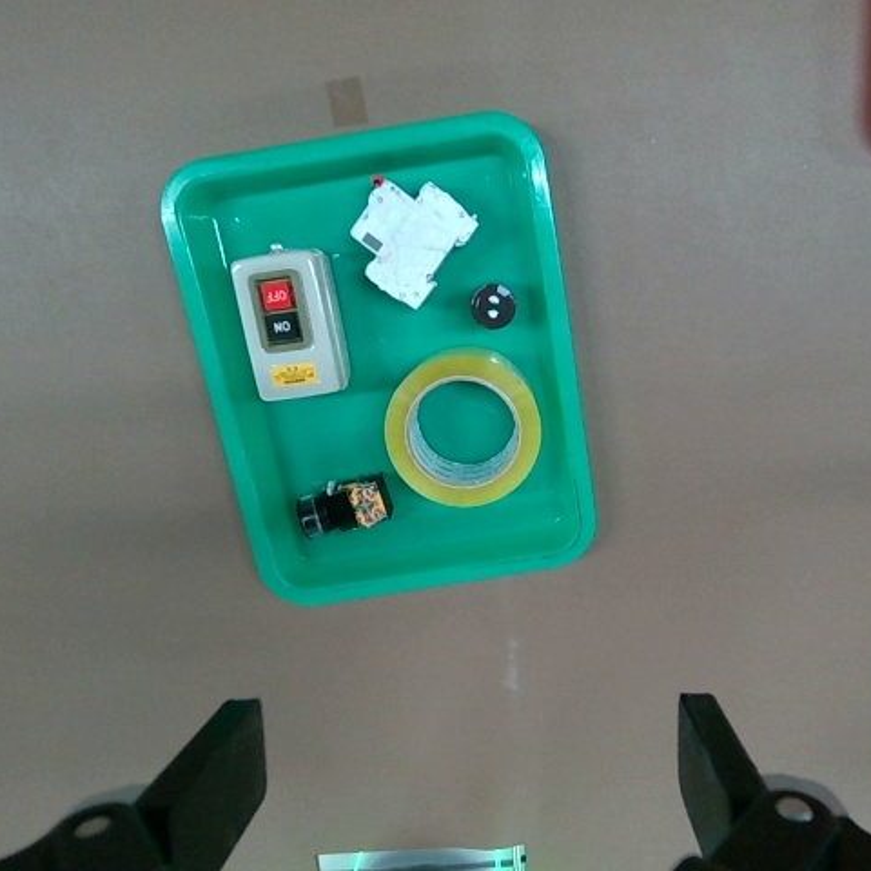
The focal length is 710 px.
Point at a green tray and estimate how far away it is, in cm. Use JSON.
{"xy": [479, 180], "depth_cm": 49.9}
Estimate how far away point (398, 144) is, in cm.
47.3
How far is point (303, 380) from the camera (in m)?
0.484
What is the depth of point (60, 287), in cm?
51.0
